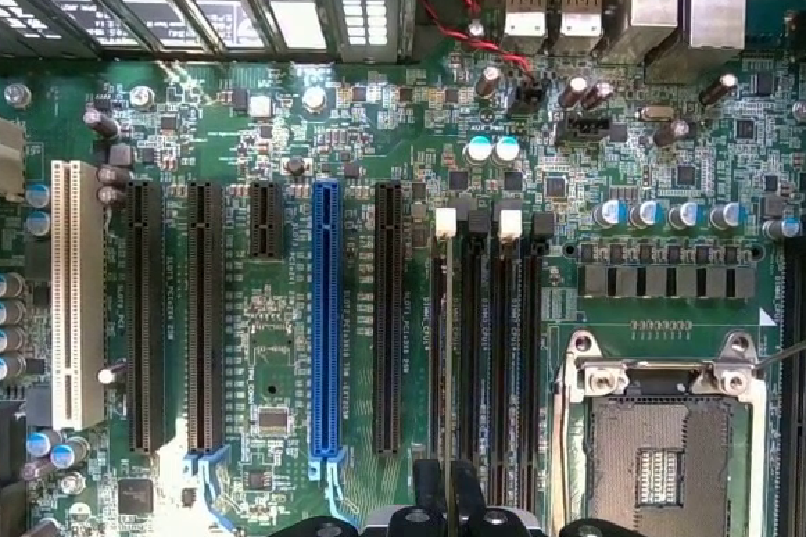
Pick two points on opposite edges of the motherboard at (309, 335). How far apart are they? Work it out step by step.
Physical size ≈ 26.5 cm
Endpoints: (16, 345), (781, 320)
Apparent size = √((781 − 16)² + (345 − 320)²) = 765 px
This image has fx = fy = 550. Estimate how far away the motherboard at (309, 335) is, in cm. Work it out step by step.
Depth = focal length × physical size / apparent size = 550 × 26.5 / 765 = 19.1 cm
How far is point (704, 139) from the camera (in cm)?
18.9
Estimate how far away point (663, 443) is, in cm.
18.9
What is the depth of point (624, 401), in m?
0.188
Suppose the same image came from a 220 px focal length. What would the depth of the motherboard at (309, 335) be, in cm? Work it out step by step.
Depth = focal length × physical size / apparent size = 220 × 26.5 / 765 = 7.6 cm
